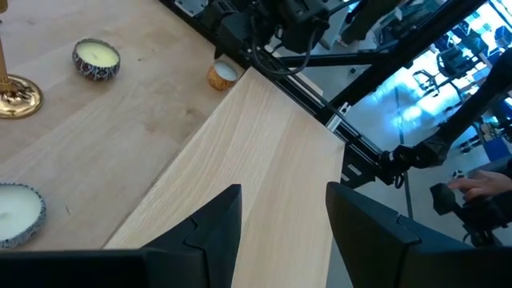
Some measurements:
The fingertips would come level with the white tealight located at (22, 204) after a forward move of 0.122 m.
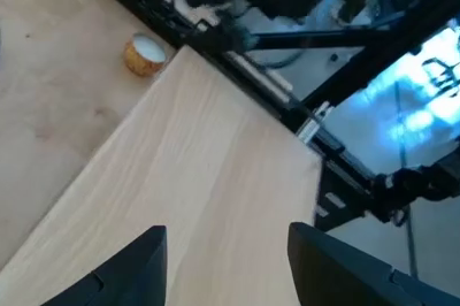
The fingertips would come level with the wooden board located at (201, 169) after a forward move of 0.195 m.
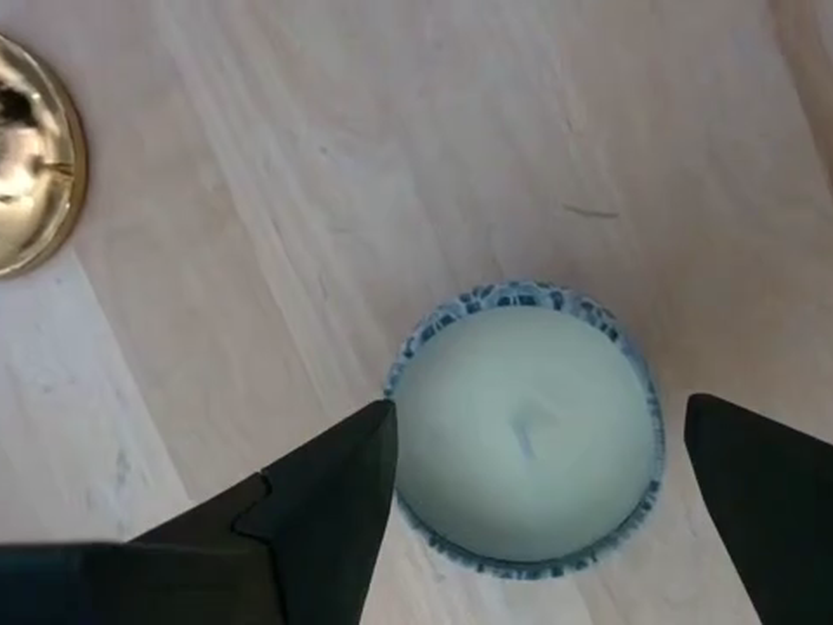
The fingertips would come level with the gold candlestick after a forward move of 0.050 m.
